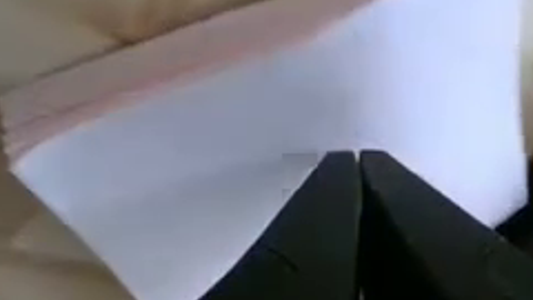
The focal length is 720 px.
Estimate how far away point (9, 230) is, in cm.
11.9
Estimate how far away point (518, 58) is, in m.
0.128
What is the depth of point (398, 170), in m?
0.097
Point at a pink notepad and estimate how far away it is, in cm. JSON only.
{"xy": [172, 136], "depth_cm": 10.8}
